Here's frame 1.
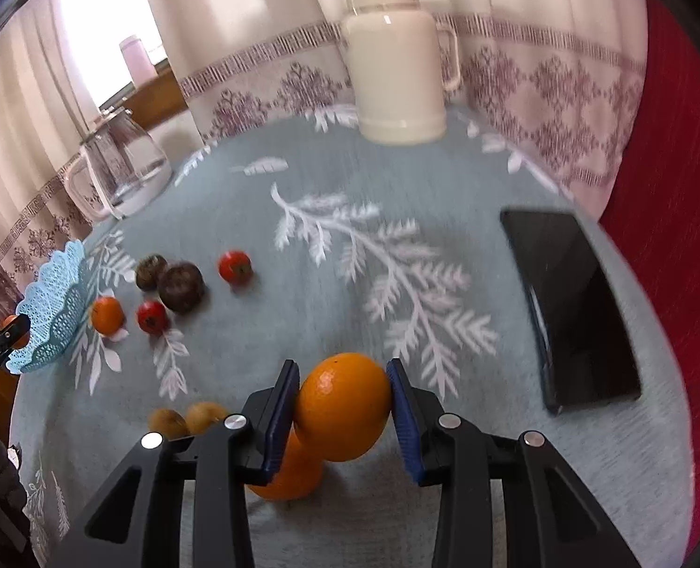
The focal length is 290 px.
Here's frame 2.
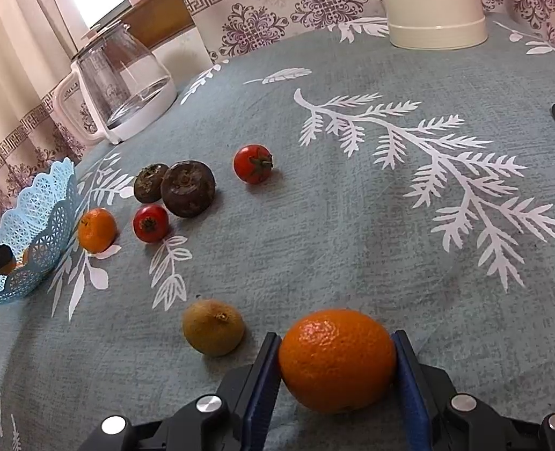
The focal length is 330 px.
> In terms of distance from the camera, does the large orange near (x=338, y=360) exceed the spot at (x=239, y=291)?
No
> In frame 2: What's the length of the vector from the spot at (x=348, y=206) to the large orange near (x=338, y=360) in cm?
10.4 centimeters
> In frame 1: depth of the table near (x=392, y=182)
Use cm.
27.1 centimeters
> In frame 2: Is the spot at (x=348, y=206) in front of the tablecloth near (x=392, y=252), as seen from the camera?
No
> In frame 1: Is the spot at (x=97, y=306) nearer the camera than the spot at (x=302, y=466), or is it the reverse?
The spot at (x=302, y=466)
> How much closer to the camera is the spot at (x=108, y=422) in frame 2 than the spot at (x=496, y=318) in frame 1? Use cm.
9.5 centimeters
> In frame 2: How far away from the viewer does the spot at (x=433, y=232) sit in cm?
14.4 centimeters
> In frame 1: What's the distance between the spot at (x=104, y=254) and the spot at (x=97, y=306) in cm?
19.9 centimeters
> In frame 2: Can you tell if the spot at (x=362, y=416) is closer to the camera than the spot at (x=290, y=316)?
Yes
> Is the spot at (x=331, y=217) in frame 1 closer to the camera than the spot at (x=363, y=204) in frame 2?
No
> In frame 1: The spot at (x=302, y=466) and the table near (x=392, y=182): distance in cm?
25.2 centimeters
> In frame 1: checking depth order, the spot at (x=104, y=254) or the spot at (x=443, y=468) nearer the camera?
The spot at (x=443, y=468)
